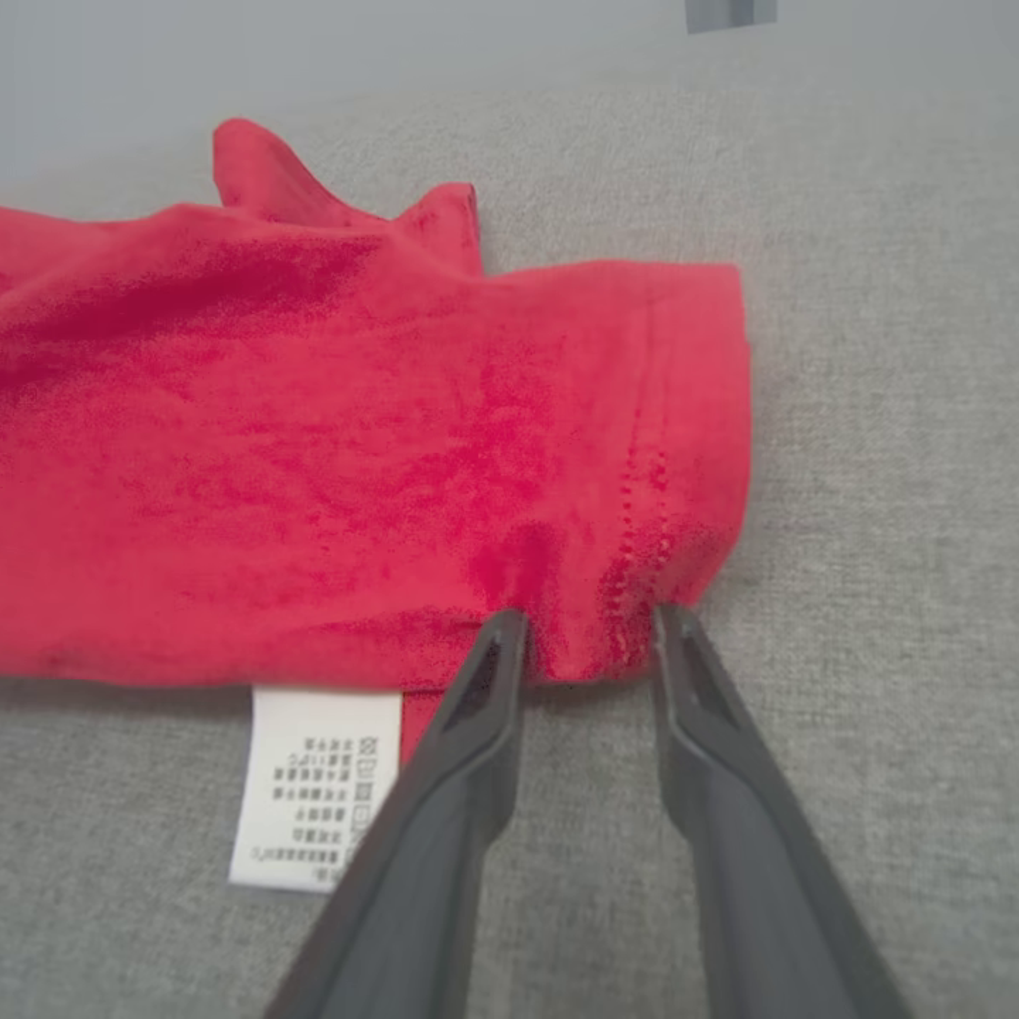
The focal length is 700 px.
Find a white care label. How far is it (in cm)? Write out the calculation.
Location: (312, 786)
Edge pixels: (304, 890), (330, 693)
Size in the image = √((330 - 304)² + (890 - 693)²) = 199 px
True size ≈ 2.8 cm
Distance = focal length · true size / size in the image = 700 · 2.8 / 199 = 9.8 cm
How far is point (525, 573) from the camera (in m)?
0.11
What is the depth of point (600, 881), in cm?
9.0
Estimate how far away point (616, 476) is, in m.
0.10
